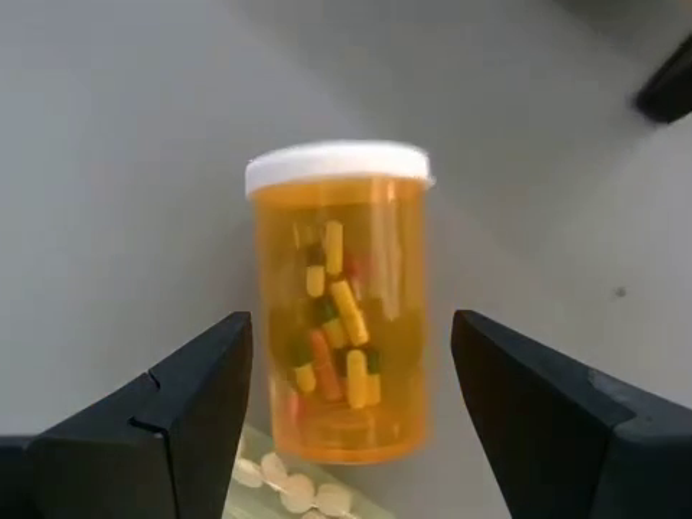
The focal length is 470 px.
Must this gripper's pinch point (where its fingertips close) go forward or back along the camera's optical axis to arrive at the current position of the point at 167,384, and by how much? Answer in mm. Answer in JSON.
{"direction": "back", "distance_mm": 39}

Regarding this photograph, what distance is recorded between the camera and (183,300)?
0.465 feet

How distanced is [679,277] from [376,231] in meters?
0.097

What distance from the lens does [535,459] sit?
0.077 meters

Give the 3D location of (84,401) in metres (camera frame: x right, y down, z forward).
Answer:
(-0.080, 0.043, 0.139)

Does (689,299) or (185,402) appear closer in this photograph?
(185,402)

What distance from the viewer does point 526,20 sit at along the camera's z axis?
0.148m

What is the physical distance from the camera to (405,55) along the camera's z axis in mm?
148

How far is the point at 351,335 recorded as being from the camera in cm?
10.5

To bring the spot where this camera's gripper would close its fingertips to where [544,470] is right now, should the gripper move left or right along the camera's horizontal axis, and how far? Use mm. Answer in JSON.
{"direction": "right", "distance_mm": 26}

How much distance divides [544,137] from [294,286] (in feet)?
0.300

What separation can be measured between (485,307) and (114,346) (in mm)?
112

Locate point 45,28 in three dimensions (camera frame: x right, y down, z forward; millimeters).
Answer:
(-101, -78, 152)

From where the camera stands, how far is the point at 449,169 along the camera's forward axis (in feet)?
0.474

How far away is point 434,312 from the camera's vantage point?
14.0 cm

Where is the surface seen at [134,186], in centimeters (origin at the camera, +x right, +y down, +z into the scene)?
(-6.7, -2.3, 14.6)

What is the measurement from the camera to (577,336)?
0.139 meters

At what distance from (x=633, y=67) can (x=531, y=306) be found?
3.12 inches

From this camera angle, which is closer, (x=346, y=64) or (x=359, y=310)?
(x=359, y=310)

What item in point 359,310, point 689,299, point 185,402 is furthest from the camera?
point 689,299

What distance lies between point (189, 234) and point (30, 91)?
74 mm

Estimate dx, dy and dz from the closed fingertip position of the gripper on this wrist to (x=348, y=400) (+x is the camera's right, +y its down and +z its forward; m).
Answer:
(-0.004, 0.013, -0.004)

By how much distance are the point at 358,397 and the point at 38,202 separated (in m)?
0.120

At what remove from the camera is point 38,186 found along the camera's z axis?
14.6 cm

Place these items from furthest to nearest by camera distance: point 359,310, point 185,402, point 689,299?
point 689,299 > point 359,310 > point 185,402

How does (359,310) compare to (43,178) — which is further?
(43,178)

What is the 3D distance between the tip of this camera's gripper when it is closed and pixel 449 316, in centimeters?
4.0
